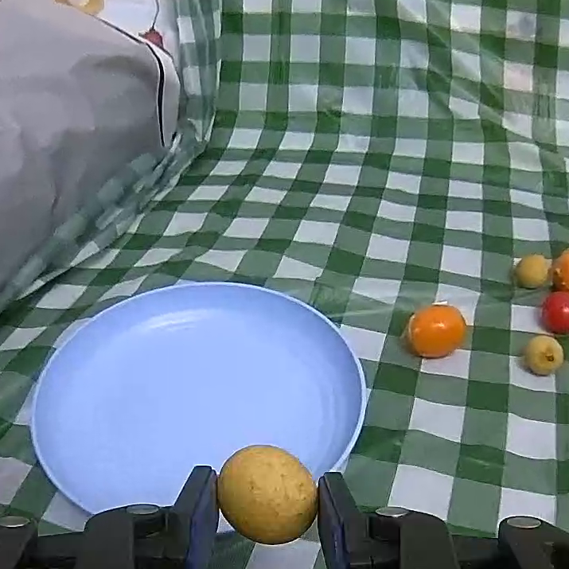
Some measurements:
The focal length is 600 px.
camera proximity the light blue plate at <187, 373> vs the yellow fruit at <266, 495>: The yellow fruit
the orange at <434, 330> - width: 4 cm
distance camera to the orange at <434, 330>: 38 cm
